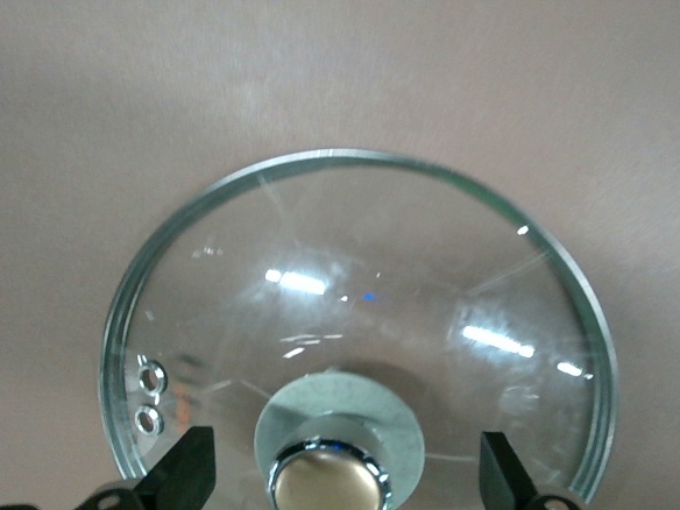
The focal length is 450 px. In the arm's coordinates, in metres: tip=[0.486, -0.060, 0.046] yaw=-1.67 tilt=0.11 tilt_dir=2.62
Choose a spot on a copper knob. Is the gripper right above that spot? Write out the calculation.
Copper knob: at (331, 491)
Spot straight below the gripper: (347, 455)
Gap right in the image ≈ -0.006 m
Gap up in the image ≈ -0.011 m
Image right, in the arm's axes = (cos(yaw), sin(yaw)) = (cos(-1.67), sin(-1.67)) = (-0.099, -0.995)
Image up, in the arm's axes = (-sin(yaw), cos(yaw)) = (0.995, -0.099)
Move = gap right · image right + gap up · image up = -0.006 · (-0.099, -0.995) + (-0.011) · (0.995, -0.099) = (-0.010, 0.007) m
New position = tip + move = (0.486, -0.060) + (-0.010, 0.007) = (0.476, -0.053) m
Distance to move = √((-0.010)² + 0.007²) = 0.012 m
Lined up (within 0.02 m)? 0.012 < 0.02, so yes
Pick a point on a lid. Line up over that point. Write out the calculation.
Lid: at (351, 267)
Spot straight below the gripper: (347, 455)
Gap right in the image ≈ -0.003 m
Gap up in the image ≈ 0.061 m
Image right, in the arm's axes = (cos(yaw), sin(yaw)) = (cos(-1.67), sin(-1.67)) = (-0.099, -0.995)
Image up, in the arm's axes = (-sin(yaw), cos(yaw)) = (0.995, -0.099)
Move = gap right · image right + gap up · image up = -0.003 · (-0.099, -0.995) + 0.061 · (0.995, -0.099) = (0.061, -0.003) m
New position = tip + move = (0.486, -0.060) + (0.061, -0.003) = (0.547, -0.063) m
Distance to move = √(0.061² + (-0.003)²) = 0.061 m
Lined up to begin with (within 0.02 m)? 0.061 ≥ 0.02, so no
